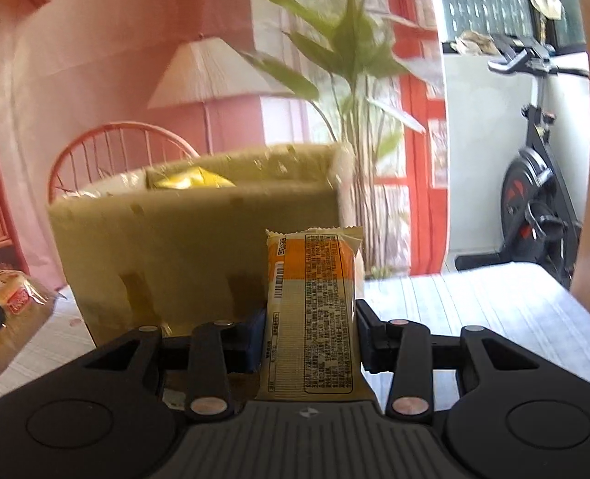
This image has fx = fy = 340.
I want to know how far the surface at x=437, y=321 is from the camera. It's 39.7 centimeters away.
Quick one: depth of the surface at x=106, y=103? I'd estimate 57.3 centimeters.
I need the actual distance from the surface at x=106, y=103 to the surface at x=437, y=321, not the on-screen one. Somewhere around 69.3 centimeters.
Tell me which of the surface at x=317, y=392 and the surface at x=311, y=221 sits nearer to the lens. I'd say the surface at x=317, y=392.
